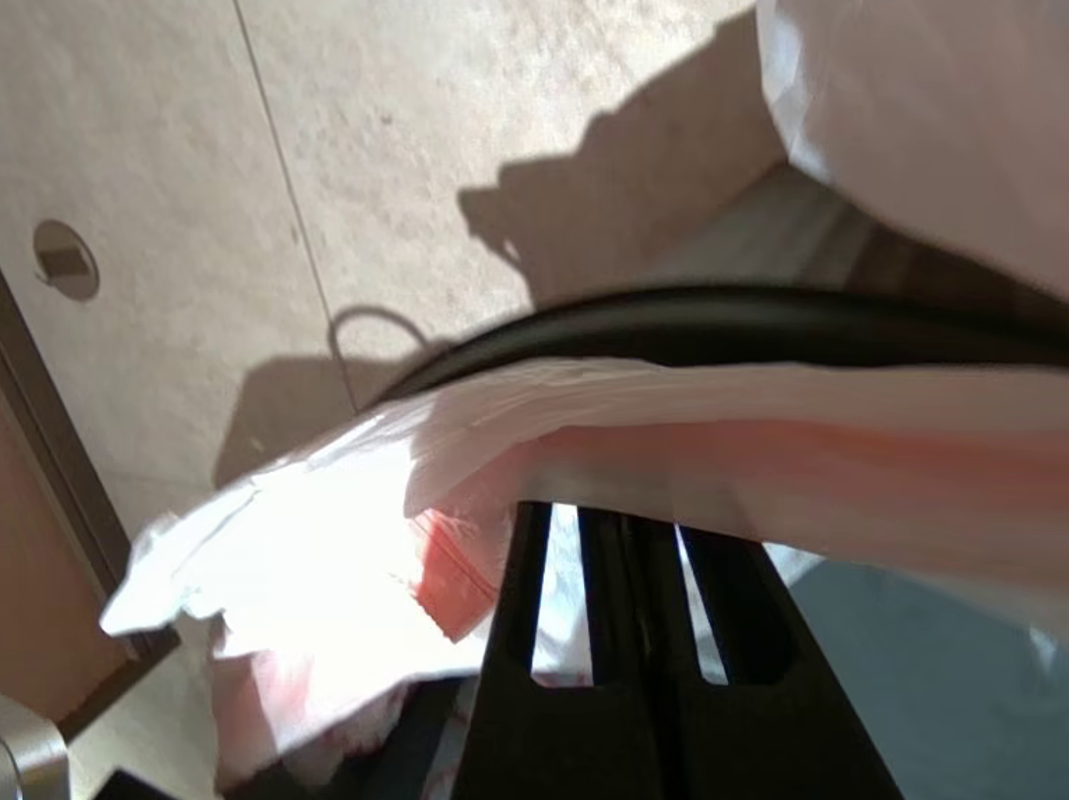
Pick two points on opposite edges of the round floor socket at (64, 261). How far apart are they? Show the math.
Actual span ≈ 5.8 cm
Edge pixels: (44, 220), (84, 300)
Apparent span = √((84 - 44)² + (300 - 220)²) = 89 px
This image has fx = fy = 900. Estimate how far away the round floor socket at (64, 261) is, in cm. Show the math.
Depth = focal length · actual span / apparent span = 900 · 5.8 / 89 = 58.7 cm
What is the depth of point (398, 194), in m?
0.474
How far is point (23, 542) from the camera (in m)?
0.713
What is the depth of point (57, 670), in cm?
75.3
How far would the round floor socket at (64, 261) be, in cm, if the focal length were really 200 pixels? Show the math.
Depth = focal length · actual span / apparent span = 200 · 5.8 / 89 = 13.0 cm
